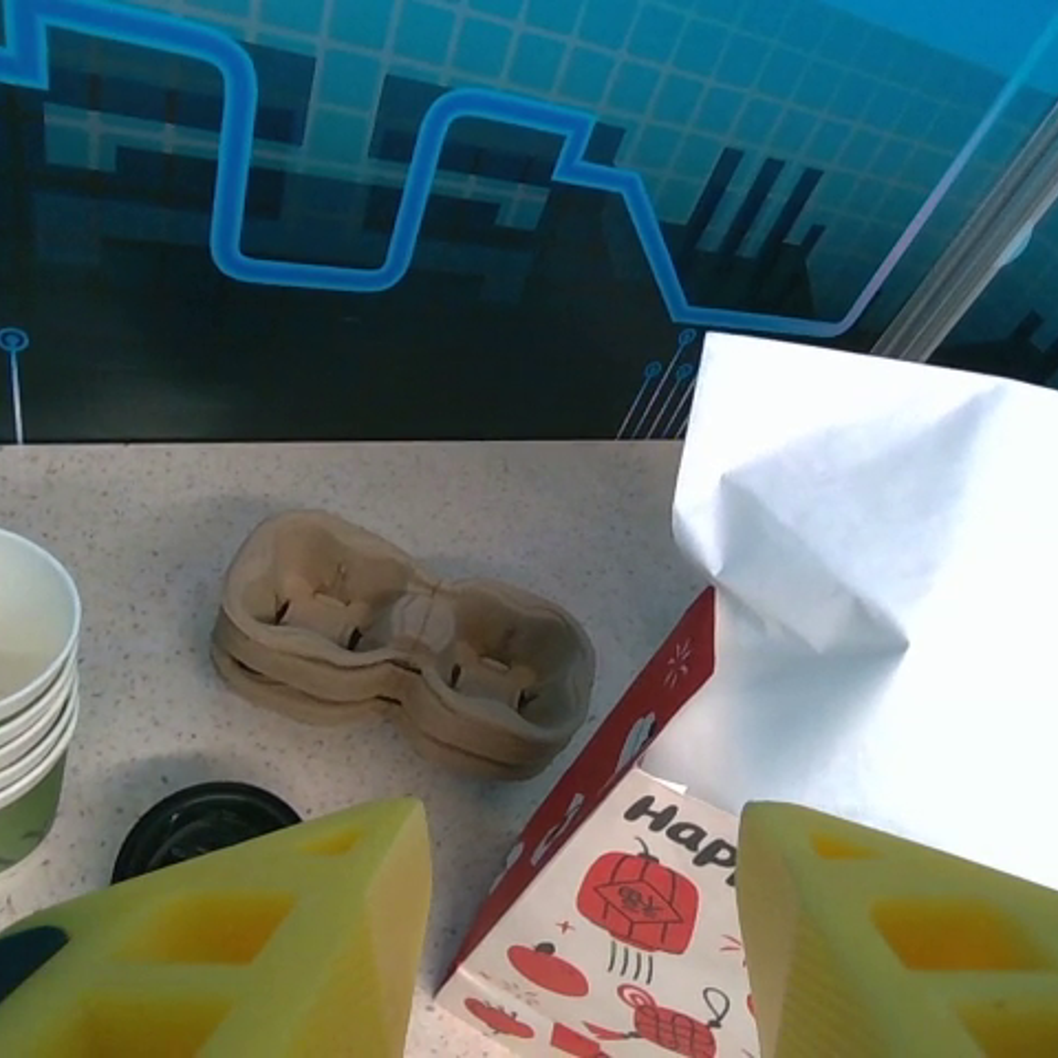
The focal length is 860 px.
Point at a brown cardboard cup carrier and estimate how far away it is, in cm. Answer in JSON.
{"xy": [494, 704], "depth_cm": 47.4}
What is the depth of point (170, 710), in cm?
49.6
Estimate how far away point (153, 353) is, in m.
0.58
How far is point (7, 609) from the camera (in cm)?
33.2
